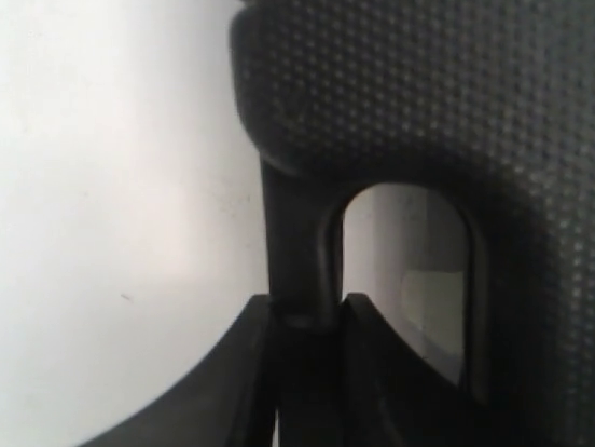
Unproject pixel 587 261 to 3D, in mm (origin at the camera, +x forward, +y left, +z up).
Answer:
(73, -40, -5)

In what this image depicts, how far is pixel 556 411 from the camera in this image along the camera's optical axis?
0.08 m

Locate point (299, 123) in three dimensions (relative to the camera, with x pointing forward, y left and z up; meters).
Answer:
(0.075, 0.000, 0.014)

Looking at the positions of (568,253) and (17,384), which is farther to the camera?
(17,384)

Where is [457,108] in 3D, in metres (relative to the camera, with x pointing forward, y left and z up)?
(0.071, -0.021, 0.015)

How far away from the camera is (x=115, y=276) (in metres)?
0.16

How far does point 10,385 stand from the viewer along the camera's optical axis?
176 mm

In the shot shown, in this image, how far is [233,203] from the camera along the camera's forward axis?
0.471 feet

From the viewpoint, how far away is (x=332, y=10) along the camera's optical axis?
7.0 centimetres

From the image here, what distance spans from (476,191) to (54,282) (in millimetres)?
133

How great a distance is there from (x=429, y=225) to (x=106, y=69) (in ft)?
0.31

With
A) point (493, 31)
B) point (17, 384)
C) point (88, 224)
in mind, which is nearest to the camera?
point (493, 31)

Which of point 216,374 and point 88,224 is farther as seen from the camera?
point 88,224

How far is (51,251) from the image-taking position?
0.16 meters

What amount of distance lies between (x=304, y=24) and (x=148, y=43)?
0.08m

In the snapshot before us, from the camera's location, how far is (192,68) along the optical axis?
13.7 centimetres

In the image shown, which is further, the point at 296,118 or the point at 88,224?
the point at 88,224

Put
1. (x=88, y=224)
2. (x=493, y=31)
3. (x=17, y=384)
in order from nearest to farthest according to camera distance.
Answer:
1. (x=493, y=31)
2. (x=88, y=224)
3. (x=17, y=384)

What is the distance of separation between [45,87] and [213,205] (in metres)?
0.06

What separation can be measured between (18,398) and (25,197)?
0.07 metres

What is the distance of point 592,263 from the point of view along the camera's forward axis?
7.3cm

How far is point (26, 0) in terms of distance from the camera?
0.14 m

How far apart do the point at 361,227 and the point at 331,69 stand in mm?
70
